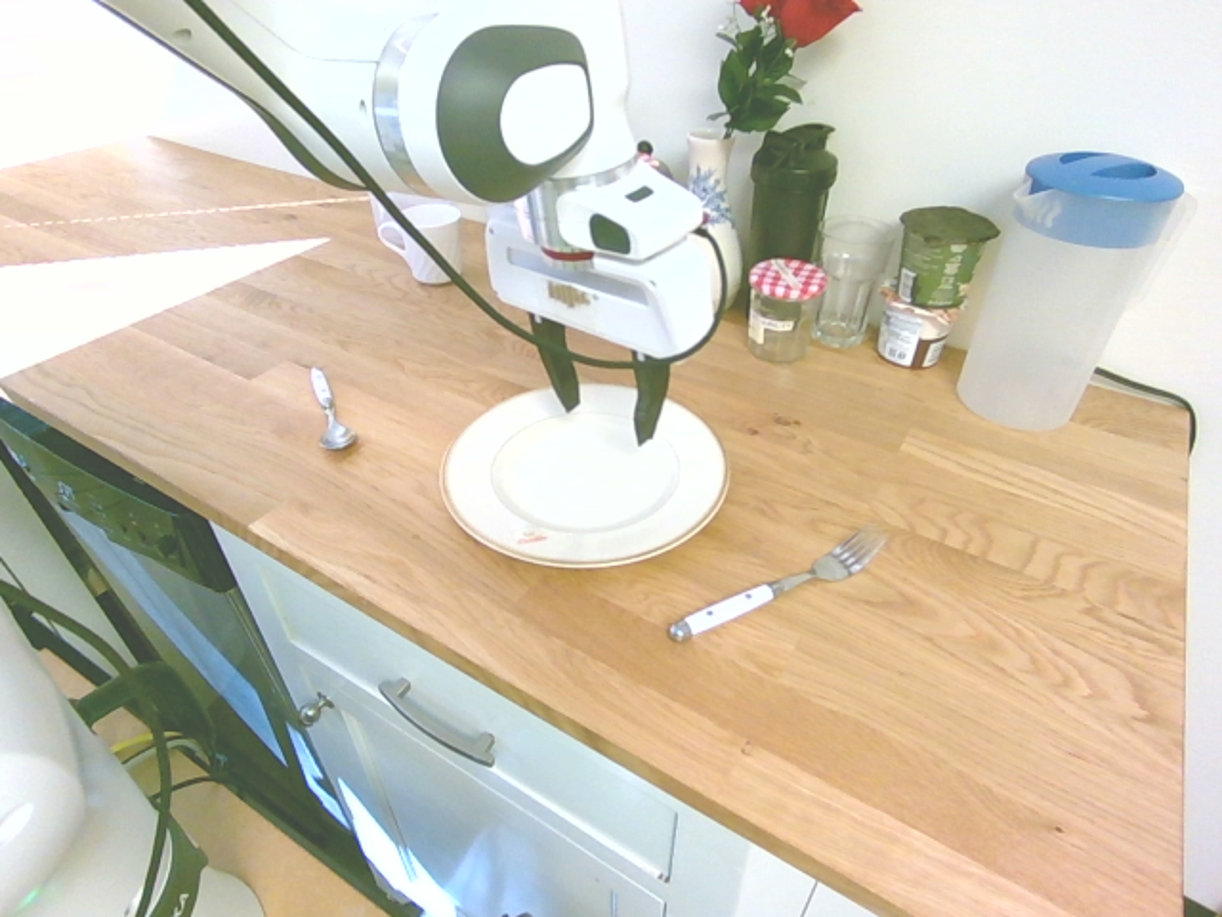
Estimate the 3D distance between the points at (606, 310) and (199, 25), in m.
0.278
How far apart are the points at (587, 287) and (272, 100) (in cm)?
22.1
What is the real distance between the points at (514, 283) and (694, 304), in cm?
17.1
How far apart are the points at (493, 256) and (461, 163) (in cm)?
21.4
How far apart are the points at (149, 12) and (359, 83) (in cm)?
9.3
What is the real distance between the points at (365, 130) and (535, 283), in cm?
19.2
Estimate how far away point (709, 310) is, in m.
0.498
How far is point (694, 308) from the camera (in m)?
0.485
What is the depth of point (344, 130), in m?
0.407
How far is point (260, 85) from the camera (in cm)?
39.3
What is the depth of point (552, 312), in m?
0.576
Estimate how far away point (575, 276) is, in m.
0.539
